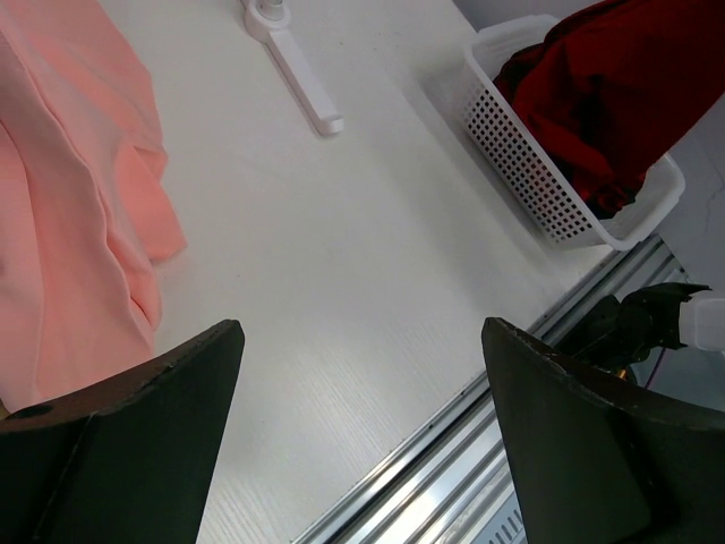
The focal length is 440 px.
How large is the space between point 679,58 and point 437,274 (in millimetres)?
343

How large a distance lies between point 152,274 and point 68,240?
0.224ft

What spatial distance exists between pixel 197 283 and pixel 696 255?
80.4 cm

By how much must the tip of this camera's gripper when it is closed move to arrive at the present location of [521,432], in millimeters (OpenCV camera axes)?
(42, 24, -37)

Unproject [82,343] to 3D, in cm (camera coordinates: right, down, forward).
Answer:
(-21.9, 5.6, 33.7)

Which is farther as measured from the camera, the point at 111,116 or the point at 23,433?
the point at 111,116

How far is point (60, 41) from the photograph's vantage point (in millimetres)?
424

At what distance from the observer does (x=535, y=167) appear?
580 millimetres

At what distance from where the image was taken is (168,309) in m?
0.415

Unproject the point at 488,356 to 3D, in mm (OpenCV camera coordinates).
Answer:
(40, 27, 143)

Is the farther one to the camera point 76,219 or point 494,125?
point 494,125

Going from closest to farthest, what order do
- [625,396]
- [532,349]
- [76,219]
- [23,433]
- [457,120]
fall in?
[23,433] → [625,396] → [532,349] → [76,219] → [457,120]

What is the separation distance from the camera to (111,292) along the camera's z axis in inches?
13.10

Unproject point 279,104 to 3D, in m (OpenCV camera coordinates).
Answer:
(-0.108, -0.211, 0.555)

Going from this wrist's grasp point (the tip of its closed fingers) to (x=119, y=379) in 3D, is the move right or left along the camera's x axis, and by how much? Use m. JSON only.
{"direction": "left", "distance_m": 0.050}

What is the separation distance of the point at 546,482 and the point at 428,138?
594 millimetres

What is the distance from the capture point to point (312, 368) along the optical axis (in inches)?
17.67

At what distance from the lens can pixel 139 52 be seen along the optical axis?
1.656 feet

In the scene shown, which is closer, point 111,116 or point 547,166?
point 111,116

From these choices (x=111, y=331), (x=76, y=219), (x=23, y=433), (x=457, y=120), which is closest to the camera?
(x=23, y=433)

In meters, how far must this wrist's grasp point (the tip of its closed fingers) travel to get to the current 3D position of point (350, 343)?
0.332

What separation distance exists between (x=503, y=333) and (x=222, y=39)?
57.8 cm

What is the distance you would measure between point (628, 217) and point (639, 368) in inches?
8.90

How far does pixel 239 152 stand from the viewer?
50.8 centimetres

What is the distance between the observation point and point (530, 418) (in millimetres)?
106

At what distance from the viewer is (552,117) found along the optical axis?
0.583 meters

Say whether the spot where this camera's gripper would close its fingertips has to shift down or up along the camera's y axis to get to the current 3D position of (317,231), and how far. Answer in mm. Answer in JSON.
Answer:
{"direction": "up", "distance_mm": 64}
